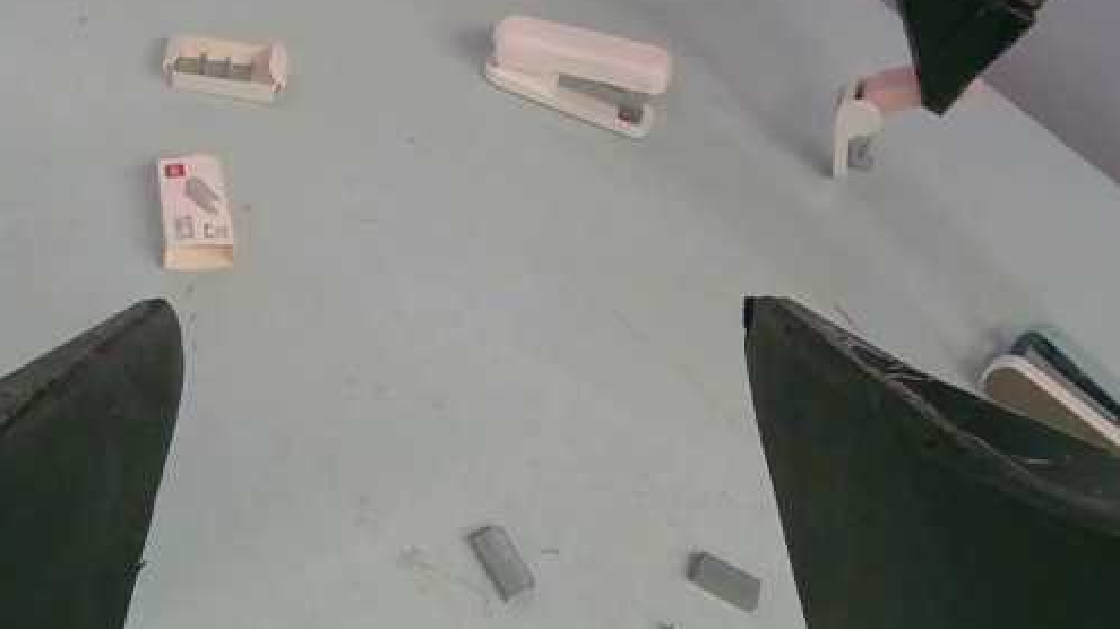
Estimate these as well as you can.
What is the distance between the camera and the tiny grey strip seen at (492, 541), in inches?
14.8 in
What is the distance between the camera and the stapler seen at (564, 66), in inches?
22.2 in
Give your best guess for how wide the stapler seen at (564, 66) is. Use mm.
49 mm
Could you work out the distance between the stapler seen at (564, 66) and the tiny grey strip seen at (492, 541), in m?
0.286 m
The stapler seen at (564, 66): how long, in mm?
97 mm
